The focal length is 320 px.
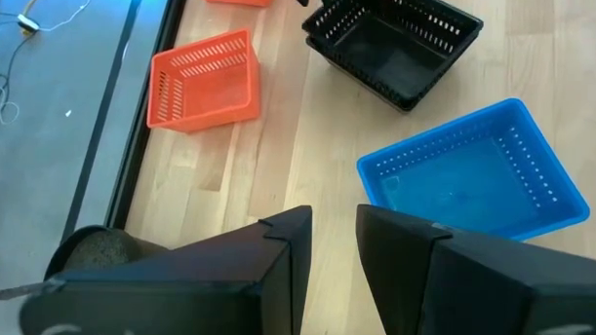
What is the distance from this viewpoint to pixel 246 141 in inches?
17.25

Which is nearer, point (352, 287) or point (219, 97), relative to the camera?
point (352, 287)

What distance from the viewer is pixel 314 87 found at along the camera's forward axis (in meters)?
0.43

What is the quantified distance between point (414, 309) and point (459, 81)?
37.3 cm

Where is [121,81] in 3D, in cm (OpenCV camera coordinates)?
(-110.5, -54.1, 198.3)

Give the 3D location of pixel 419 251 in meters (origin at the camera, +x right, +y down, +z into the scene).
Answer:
(0.026, 0.018, 0.065)

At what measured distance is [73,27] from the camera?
2.27m

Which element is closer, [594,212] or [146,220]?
[594,212]

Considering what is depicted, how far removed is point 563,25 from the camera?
0.35 metres

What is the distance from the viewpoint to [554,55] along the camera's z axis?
35.0cm

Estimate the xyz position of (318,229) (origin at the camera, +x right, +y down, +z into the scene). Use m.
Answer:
(0.024, 0.073, 0.374)

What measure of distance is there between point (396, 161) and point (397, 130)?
63mm

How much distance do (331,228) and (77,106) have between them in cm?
225.9

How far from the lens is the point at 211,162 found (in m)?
0.45

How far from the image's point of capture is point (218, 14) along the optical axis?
1.720 ft

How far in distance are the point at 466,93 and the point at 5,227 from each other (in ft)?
8.36

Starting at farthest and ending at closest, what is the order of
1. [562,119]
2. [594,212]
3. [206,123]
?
[206,123], [562,119], [594,212]

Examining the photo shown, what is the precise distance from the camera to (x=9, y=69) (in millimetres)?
2360

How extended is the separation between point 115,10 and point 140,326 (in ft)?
8.91

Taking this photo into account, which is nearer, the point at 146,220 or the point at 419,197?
the point at 419,197

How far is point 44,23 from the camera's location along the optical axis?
2385mm

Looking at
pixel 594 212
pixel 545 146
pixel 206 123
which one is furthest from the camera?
pixel 206 123

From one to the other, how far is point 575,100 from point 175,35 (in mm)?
572
